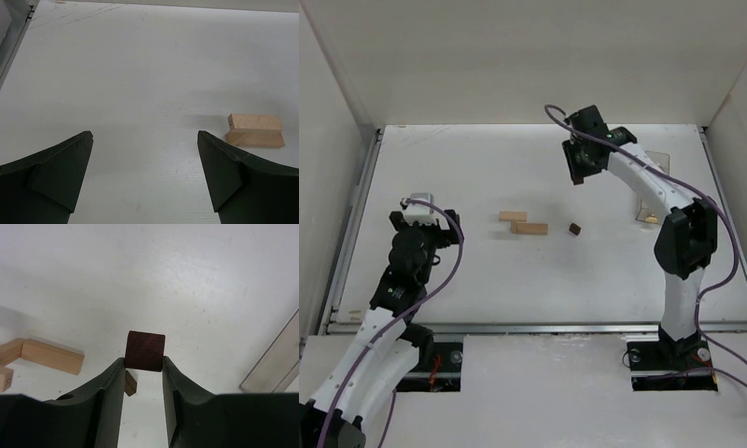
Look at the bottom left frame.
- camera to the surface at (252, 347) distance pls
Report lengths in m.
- Roughly 0.297m from the viewpoint.
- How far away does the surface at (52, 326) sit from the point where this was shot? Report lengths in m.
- 0.280m or so.
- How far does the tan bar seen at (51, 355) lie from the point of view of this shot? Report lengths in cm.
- Maybe 27.8cm.
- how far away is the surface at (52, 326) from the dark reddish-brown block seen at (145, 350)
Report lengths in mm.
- Looks like 200mm.
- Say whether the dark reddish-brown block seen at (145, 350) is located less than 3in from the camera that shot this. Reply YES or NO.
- NO
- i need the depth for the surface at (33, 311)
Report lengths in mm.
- Around 273mm.
